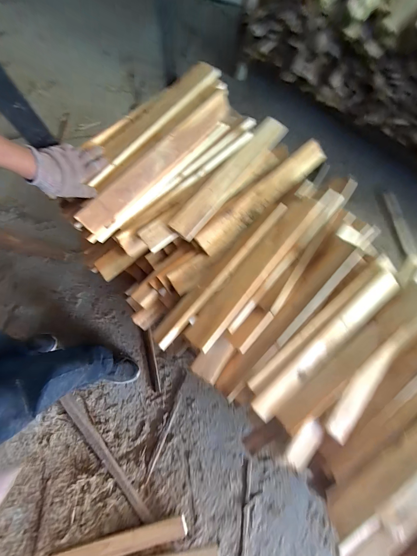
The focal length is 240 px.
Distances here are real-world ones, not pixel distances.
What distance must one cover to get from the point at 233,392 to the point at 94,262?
523 mm

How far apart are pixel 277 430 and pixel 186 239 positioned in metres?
0.656

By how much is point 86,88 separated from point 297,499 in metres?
2.119

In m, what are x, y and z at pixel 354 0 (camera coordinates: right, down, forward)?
(0.544, -1.030, 0.904)

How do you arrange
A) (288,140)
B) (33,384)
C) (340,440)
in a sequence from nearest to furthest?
1. (340,440)
2. (33,384)
3. (288,140)

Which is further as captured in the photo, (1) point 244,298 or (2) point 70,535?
(2) point 70,535

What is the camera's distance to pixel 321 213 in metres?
0.657

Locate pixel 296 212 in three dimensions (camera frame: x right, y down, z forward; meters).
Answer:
(0.240, -0.178, 0.668)

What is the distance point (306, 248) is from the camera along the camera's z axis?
25.38 inches

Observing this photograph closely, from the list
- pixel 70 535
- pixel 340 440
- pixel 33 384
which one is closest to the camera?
pixel 340 440

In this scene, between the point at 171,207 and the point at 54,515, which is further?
the point at 54,515

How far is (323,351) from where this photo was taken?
60.3 cm

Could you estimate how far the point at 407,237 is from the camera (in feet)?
4.200

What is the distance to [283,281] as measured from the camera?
0.631 meters

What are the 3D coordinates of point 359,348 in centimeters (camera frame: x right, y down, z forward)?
(38.0, 17.7, 61.2)

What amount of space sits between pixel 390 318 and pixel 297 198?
15.48 inches

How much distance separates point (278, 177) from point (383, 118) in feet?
2.591

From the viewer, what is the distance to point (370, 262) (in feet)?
2.147

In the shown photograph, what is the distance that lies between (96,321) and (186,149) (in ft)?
2.650

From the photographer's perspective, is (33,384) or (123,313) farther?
(123,313)

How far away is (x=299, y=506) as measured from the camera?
956mm

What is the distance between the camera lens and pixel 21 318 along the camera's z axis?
3.464 feet

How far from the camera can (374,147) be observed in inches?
47.26
